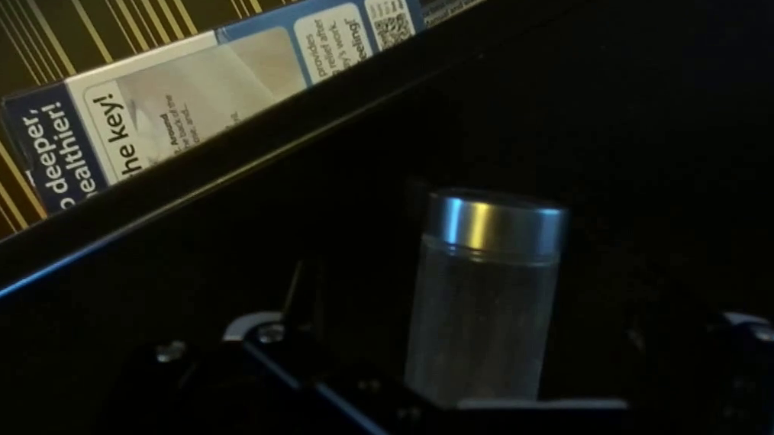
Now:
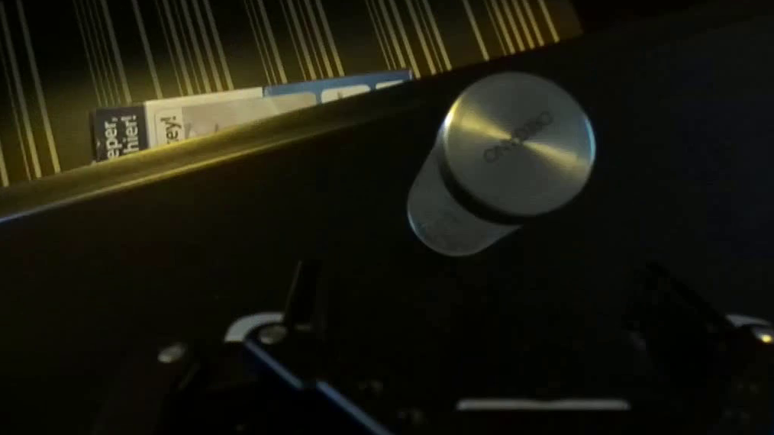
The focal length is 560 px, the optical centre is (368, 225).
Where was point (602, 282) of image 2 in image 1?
[679, 260]
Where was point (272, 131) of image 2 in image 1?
[251, 143]
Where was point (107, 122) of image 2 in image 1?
[25, 117]
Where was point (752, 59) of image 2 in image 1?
out of view
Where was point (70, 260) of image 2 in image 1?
[45, 353]
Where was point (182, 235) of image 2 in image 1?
[171, 299]
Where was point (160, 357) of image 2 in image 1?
on the gripper
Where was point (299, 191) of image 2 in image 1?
[303, 219]
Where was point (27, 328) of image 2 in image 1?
[23, 434]
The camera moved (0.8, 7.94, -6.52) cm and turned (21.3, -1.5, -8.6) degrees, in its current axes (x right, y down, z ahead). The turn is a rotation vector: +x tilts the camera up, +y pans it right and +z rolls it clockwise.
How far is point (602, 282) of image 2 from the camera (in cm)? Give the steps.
In image 1: (679, 260)
Lens distortion: small
Without the rotation = (679, 260) rotated by (-21.3, 1.5, 8.6) degrees = (710, 543)
Disparity in y = 543 − 282 = 261 px
Pixels from centre = 543 − 225 = 318 px
Depth = (focal length × move down − pixels from centre × move ahead) / disparity = (560 × 7.94 − 318 × (-6.52)) / 261 = (4446.4 − (-2073.36)) / 261 = 6519.76 / 261 = 25.0 cm
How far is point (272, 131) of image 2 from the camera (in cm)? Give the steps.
In image 1: (251, 143)
Lens distortion: small
Without the rotation = (251, 143) rotated by (-21.3, 1.5, 8.6) degrees = (263, 337)
Disparity in y = 337 − 131 = 206 px
Pixels from centre = 337 − 225 = 112 px
Depth = (focal length × move down − pixels from centre × move ahead) / disparity = (560 × 7.94 − 112 × (-6.52)) / 206 = (4446.4 − (-730.24)) / 206 = 5176.64 / 206 = 25.1 cm
